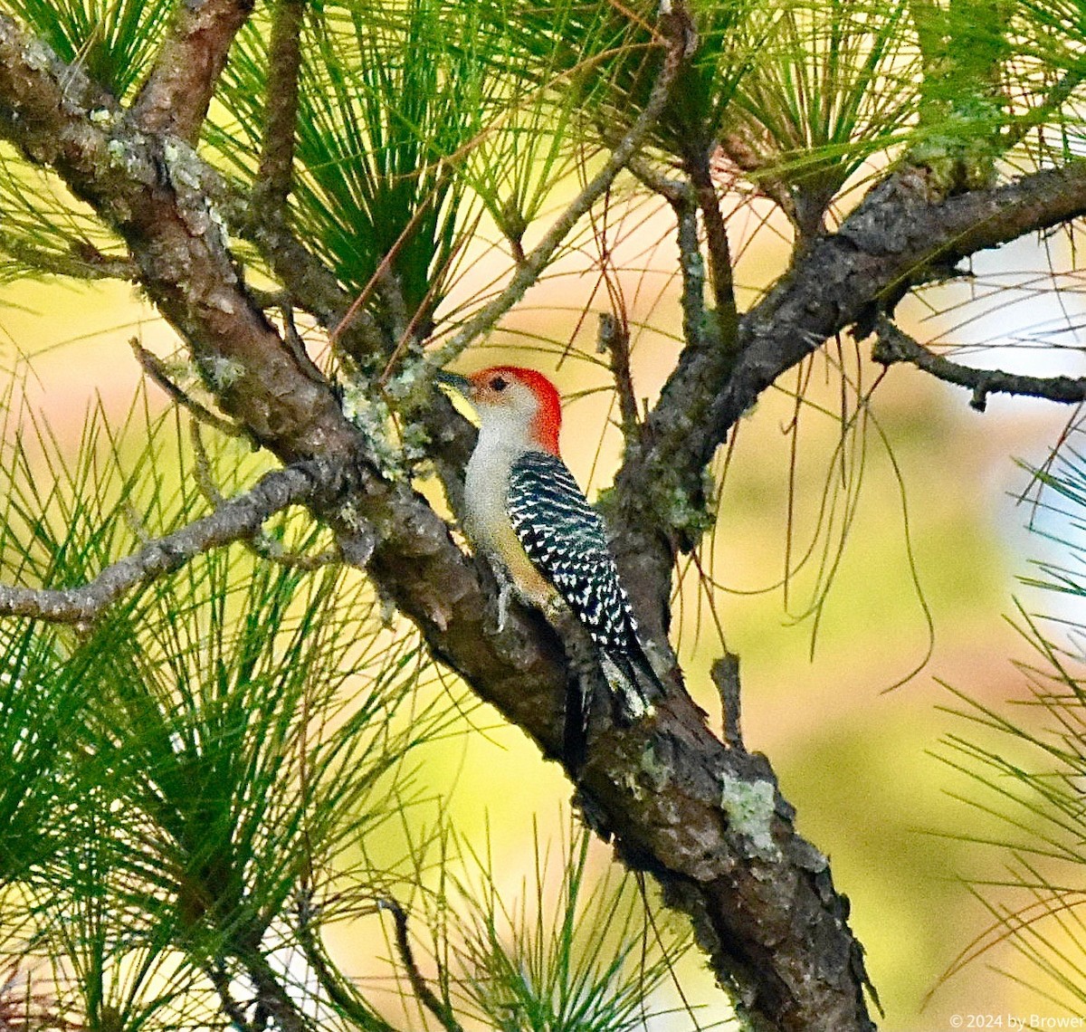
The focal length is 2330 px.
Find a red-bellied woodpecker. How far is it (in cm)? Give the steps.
Pixel: (544, 521)
Edges: (476, 375), (635, 717)
Apparent size = sqrt((635 - 476)**2 + (717 - 375)**2) = 377 px
True size ~ 19.3 cm
Depth = focal length * true size / apparent size = 2330 * 19.3 / 377 = 119.3 cm
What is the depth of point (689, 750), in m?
1.04
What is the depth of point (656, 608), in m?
1.11
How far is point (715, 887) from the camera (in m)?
1.04
